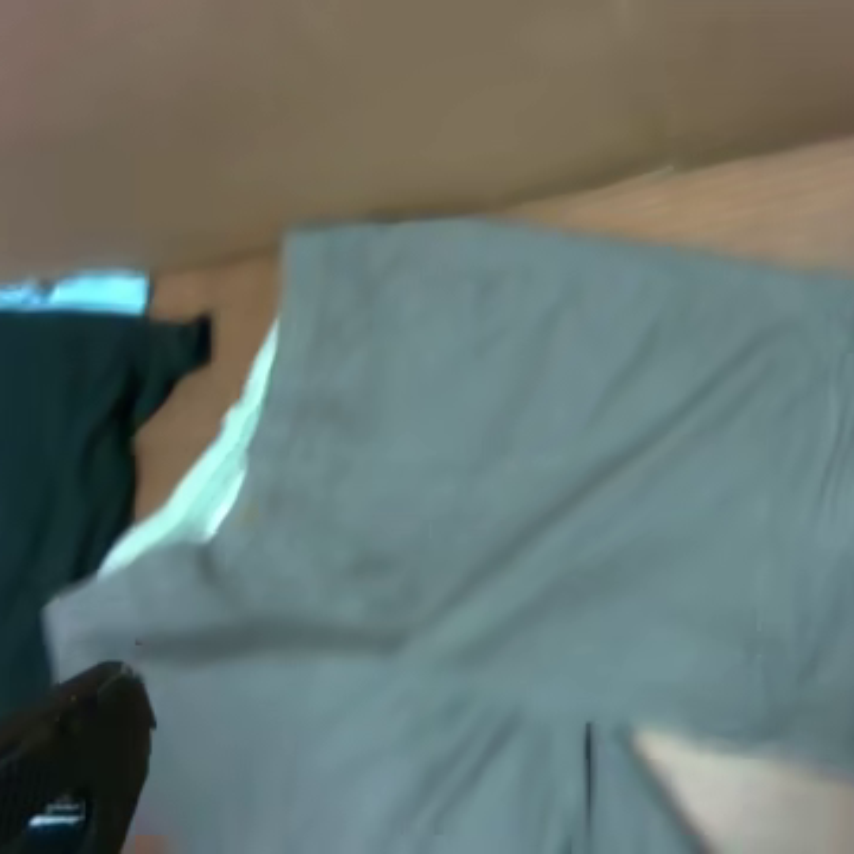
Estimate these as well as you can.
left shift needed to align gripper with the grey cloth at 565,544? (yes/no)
no
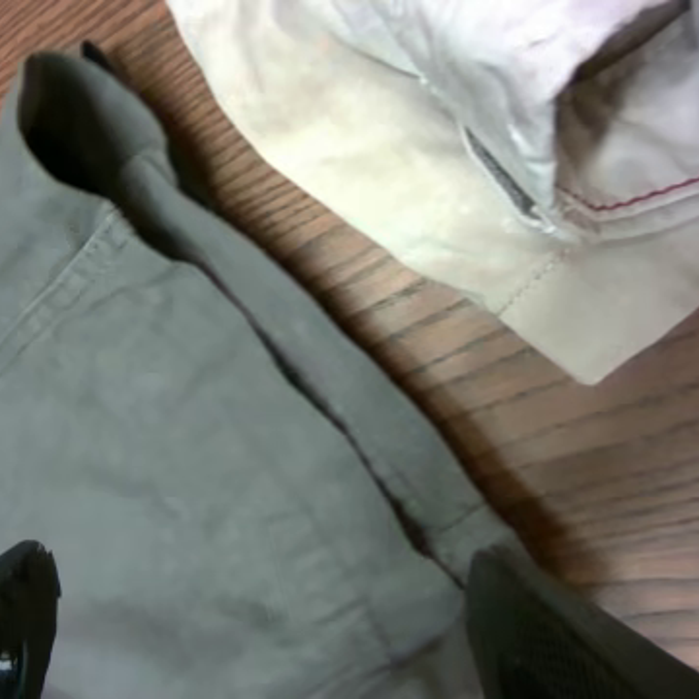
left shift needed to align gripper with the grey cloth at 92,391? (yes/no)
yes
